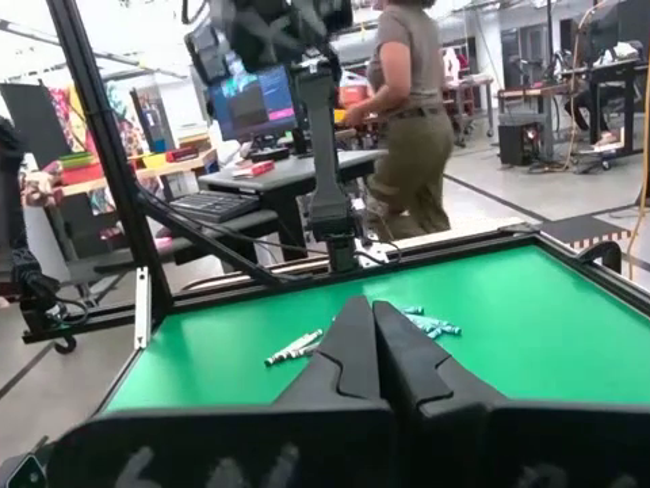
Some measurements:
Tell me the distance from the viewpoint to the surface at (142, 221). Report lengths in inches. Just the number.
33.5

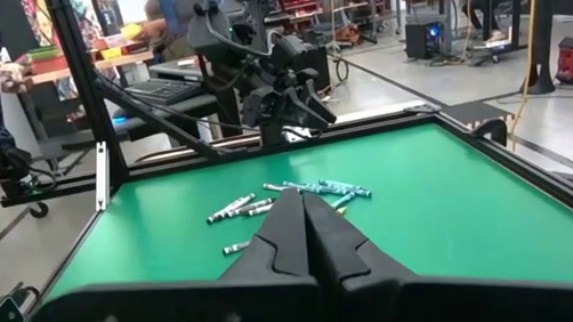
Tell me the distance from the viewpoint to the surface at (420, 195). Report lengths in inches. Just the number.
24.8

